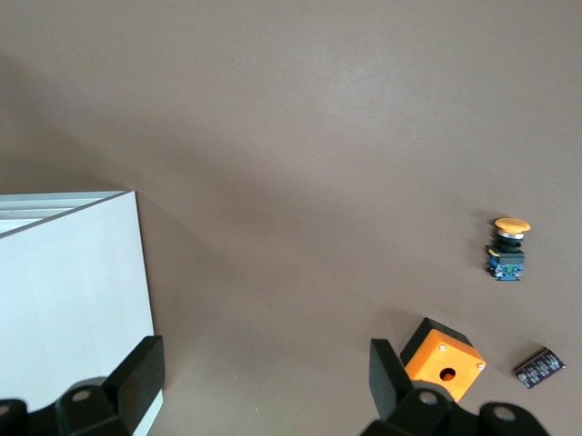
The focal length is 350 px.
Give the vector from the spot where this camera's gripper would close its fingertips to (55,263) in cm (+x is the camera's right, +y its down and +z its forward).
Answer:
(-21.6, -1.7, 16.8)

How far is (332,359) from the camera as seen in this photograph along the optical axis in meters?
0.544

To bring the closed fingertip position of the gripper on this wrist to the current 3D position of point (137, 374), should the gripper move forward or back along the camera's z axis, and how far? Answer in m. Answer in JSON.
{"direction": "back", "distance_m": 0.040}

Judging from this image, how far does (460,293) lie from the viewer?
50.4 centimetres

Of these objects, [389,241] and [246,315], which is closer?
[389,241]

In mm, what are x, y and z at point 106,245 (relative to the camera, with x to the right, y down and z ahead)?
(-223, 31, 419)

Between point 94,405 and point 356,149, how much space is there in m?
0.409

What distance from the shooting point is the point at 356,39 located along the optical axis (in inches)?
16.70

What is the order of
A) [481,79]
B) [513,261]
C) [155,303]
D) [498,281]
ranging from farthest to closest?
[155,303] → [498,281] → [513,261] → [481,79]

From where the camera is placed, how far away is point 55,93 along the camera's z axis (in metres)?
0.460

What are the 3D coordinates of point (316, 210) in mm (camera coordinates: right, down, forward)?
(32, -13, 483)

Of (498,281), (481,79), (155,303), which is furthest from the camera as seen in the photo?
(155,303)

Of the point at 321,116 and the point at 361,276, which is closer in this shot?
the point at 321,116

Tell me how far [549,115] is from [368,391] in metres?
0.465

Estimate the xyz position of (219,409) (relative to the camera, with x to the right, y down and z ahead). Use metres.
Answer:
(-0.122, 0.316, 0.581)

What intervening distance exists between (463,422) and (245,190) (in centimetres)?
40.9

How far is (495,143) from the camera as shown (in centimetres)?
44.7

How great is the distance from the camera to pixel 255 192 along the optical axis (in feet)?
1.578

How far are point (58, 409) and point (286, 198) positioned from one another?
0.395 m

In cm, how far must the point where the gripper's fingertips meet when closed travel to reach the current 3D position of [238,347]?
41.5

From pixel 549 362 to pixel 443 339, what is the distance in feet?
0.571

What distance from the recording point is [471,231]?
479 millimetres

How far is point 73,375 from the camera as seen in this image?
35.4 cm

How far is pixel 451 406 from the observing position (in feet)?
0.342

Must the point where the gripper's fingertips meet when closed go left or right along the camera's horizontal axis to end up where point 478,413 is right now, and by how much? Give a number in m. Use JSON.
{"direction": "right", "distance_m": 0.064}

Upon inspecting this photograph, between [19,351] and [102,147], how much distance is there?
282 mm

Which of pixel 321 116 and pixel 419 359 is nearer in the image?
pixel 321 116
